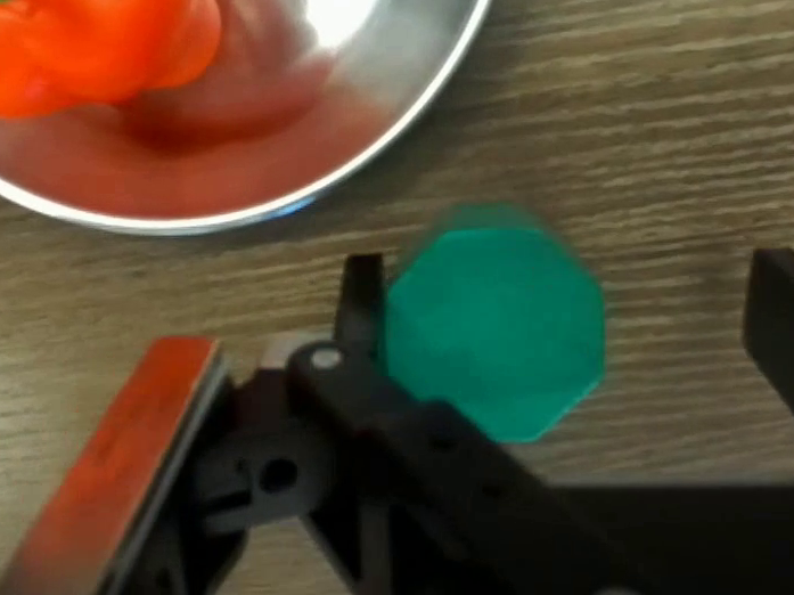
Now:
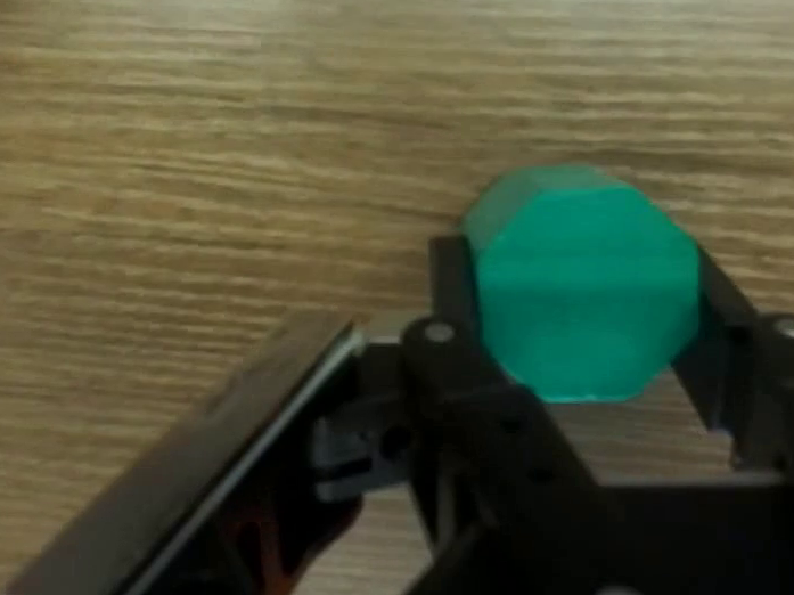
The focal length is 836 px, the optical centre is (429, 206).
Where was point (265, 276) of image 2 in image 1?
out of view
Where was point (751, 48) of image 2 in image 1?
out of view
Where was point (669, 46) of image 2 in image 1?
out of view
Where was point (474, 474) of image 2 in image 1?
on the gripper
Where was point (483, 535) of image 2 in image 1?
on the gripper
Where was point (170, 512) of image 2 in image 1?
on the gripper
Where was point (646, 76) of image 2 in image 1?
out of view
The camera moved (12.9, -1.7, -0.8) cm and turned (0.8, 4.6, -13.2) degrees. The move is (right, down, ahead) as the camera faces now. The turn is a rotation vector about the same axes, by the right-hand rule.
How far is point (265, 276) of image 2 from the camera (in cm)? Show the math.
In image 1: out of view, so can't triangulate
Estimated depth ≈ 20.3 cm
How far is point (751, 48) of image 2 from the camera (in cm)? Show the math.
In image 1: out of view, so can't triangulate
Estimated depth ≈ 19.7 cm
